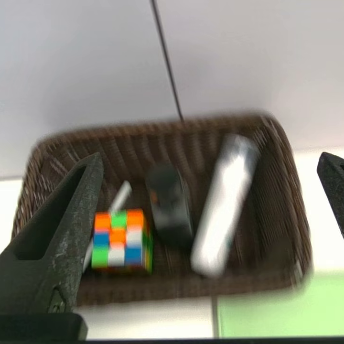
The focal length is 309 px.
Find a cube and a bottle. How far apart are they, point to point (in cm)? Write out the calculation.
Cube: at (119, 233), depth ≈ 34.4 cm
Bottle: at (168, 210), depth ≈ 30.4 cm
Offset in the image plane ≈ 6.5 cm
Depth offset = 34.4 - 30.4 = 4.0 cm
Distance = √(offset in the image plane² + depth offset²) = √(6.5² + 4.0²) = 7.6 cm
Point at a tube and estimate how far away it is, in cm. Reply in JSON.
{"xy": [223, 205], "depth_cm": 38.5}
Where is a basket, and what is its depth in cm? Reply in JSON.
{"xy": [284, 191], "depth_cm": 31.1}
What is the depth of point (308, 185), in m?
0.41
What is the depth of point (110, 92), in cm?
33.8
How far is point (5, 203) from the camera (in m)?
0.47
